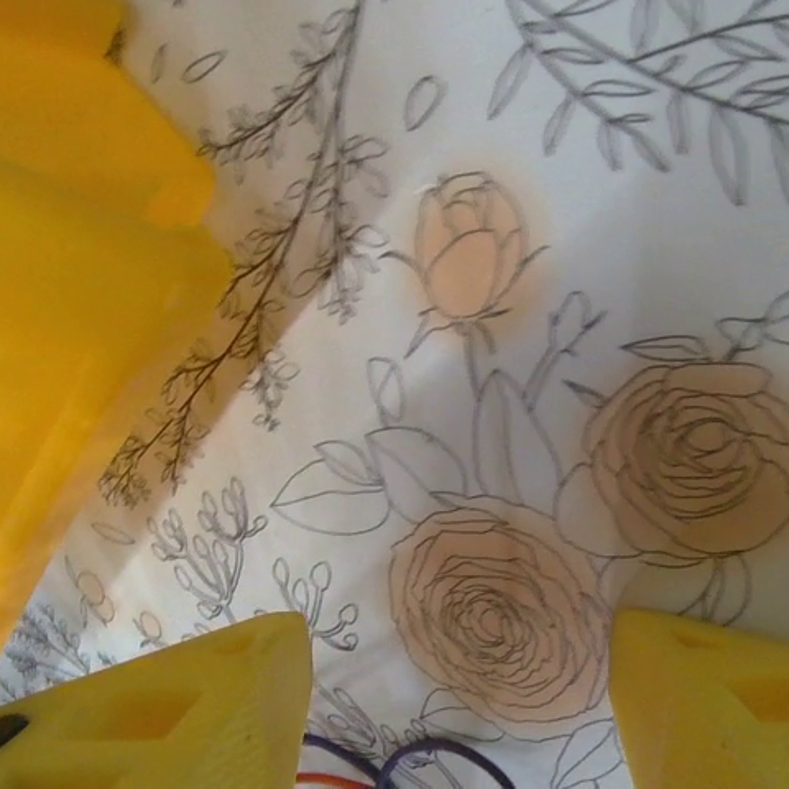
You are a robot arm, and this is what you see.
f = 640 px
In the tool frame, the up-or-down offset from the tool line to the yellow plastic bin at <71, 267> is five centimetres up.
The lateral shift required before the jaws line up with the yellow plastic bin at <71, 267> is five centimetres to the left.
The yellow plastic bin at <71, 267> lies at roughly seven centimetres from the camera.
